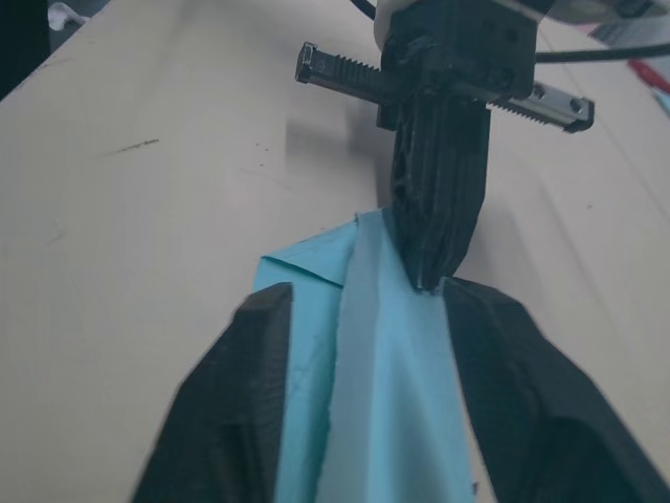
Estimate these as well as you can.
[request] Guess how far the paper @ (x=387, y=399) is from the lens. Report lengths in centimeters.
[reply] The paper @ (x=387, y=399) sits about 12.6 centimeters away.
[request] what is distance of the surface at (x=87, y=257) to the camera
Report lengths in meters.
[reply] The surface at (x=87, y=257) sits about 0.126 meters away.
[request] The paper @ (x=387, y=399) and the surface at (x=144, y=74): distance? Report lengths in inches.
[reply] Roughly 6.6 inches in a straight line.
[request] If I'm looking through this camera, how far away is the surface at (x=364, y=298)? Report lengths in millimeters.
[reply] About 143 millimeters.
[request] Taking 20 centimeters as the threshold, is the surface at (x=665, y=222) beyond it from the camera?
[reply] Yes
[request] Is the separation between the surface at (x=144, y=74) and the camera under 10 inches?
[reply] Yes
